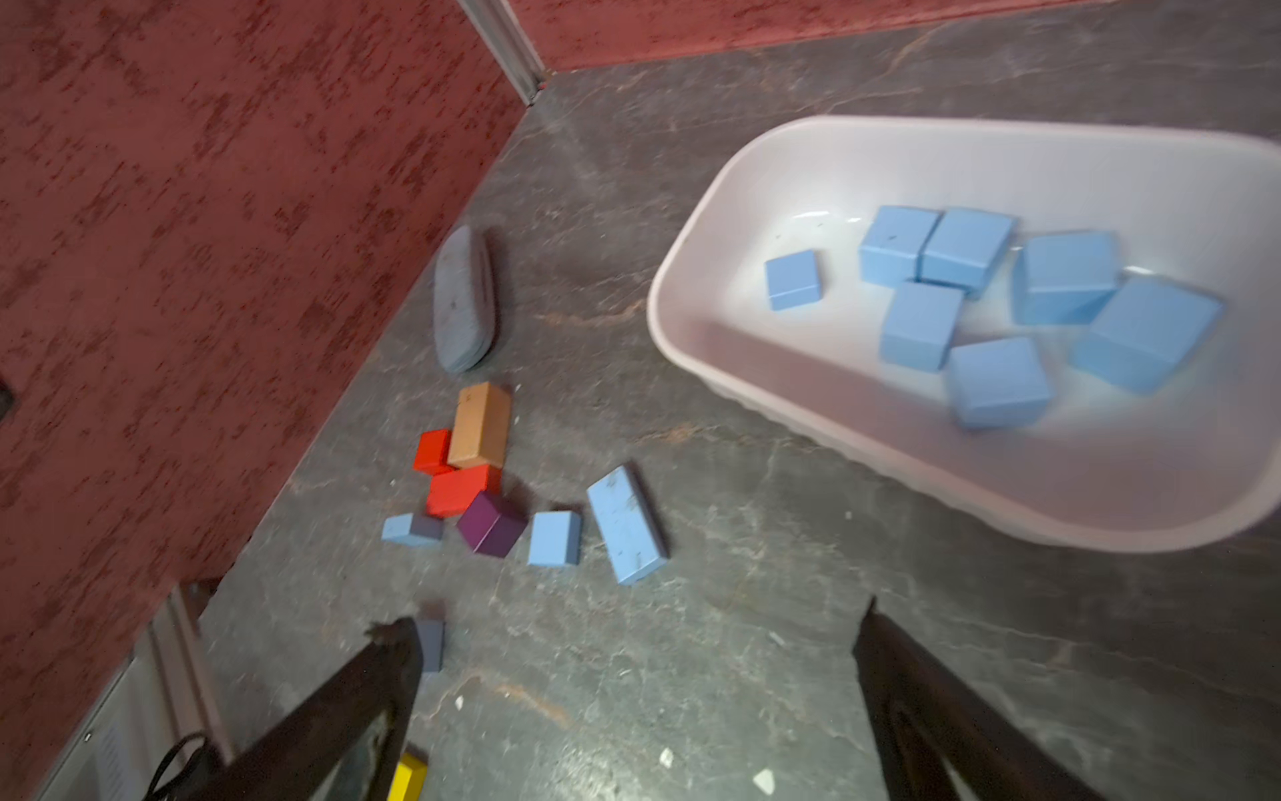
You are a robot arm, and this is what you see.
Quick one: the yellow wooden brick near (478, 440) wider than 0.1 metres?

No.

Taking the white plastic tub near (1127, 474) as the reference, is the yellow wooden brick near (478, 440) closer or farther from the camera's point of view?

Farther.

In this photo, which way must the white plastic tub near (1127, 474) travel vertically to reach the matte sky-blue cube near (901, 229): up or down?

Up.

With respect to the yellow wooden brick near (478, 440), is the light blue building block near (923, 315) on the right or the left as seen in the photo?

Right.

right or left: where does the white plastic tub near (1127, 474) have to go to get to the light blue building block near (923, 315)?

Left.

To bring the yellow wooden brick near (478, 440) to the matte sky-blue cube near (901, 229), is the motion to the right or to the left in the image?

Right.

Image-space vertical direction of the yellow wooden brick near (478, 440) relative to the light blue building block near (923, 315): up or down?

Down.

